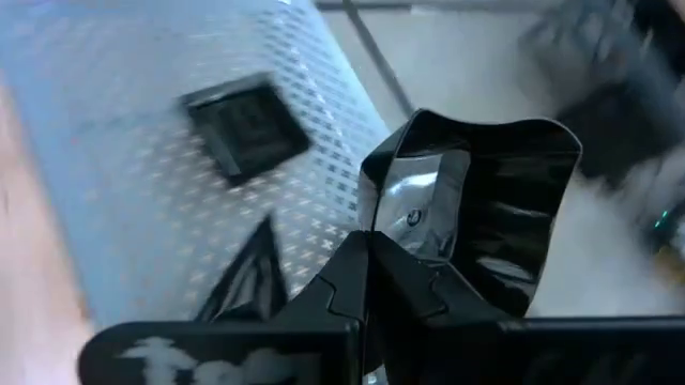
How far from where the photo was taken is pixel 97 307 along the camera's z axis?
0.550ft

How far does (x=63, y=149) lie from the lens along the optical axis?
18.7 cm

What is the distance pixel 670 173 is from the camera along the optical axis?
2.246 m

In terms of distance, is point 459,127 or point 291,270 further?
point 291,270

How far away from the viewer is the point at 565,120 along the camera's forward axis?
81.82 inches

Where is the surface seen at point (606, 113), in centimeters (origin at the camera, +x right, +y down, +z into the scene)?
(147.5, -43.0, 191.4)

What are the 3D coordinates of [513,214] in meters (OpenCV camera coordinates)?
(0.068, 0.009, 0.136)

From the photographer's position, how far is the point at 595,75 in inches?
88.97

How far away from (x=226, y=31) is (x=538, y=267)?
25.7 centimetres

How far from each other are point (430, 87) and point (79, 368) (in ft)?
6.466

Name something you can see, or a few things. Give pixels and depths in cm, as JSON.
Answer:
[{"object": "teardrop plate", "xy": [248, 272], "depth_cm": 20.3}, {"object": "deep wavy-rimmed plate", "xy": [477, 203], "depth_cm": 14.2}]

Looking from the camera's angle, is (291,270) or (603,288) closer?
(291,270)

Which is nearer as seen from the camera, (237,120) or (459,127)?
(459,127)

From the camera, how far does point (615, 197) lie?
2177 millimetres

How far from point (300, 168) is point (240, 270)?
0.081 meters

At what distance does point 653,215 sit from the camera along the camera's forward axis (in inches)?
85.30

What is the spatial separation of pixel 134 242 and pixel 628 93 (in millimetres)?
2371

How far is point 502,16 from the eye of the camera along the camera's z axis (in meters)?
2.481
